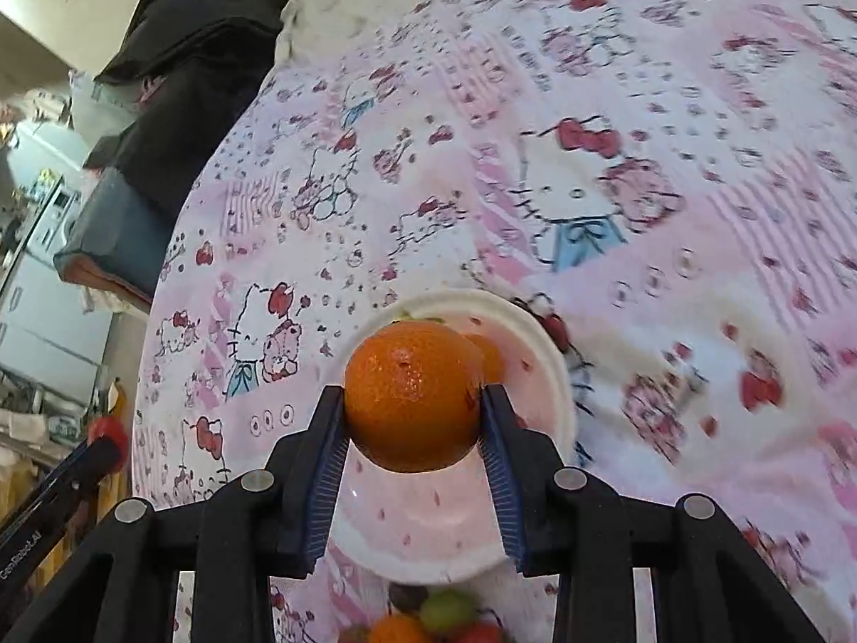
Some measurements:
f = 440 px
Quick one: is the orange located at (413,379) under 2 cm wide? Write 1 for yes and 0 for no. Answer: 0
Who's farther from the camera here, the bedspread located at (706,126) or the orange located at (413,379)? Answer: The bedspread.
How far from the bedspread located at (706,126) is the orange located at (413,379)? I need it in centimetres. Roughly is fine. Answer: Approx. 28 cm.
